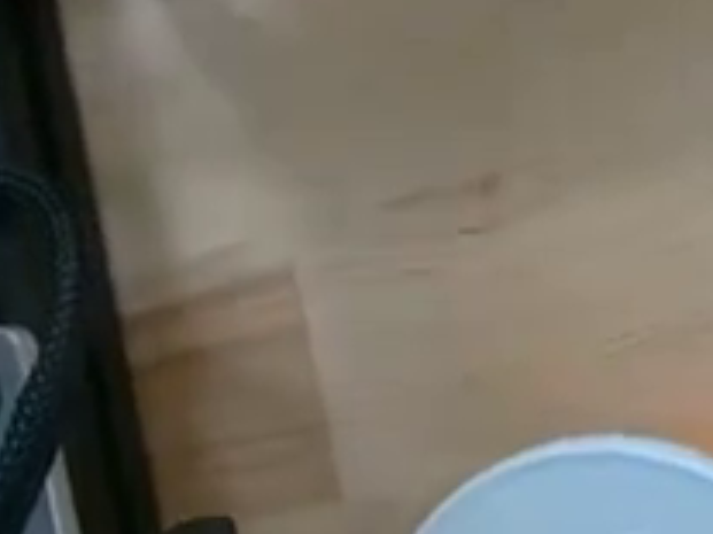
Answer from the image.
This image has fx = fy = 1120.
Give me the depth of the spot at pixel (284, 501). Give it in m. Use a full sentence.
The distance between the lens and the spot at pixel (284, 501) is 0.182 m.

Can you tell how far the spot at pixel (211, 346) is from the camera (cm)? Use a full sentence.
The range from the camera to the spot at pixel (211, 346) is 18.7 cm.

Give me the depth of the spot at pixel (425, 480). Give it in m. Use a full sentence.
Measured from the camera, the spot at pixel (425, 480) is 0.173 m away.

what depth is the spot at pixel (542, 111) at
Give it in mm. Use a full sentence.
The spot at pixel (542, 111) is at a depth of 169 mm.

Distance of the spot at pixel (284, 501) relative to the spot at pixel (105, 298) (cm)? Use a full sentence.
Going straight from the spot at pixel (105, 298) to the spot at pixel (284, 501) covers 4.5 cm.

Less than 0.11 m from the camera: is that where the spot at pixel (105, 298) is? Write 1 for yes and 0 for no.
0

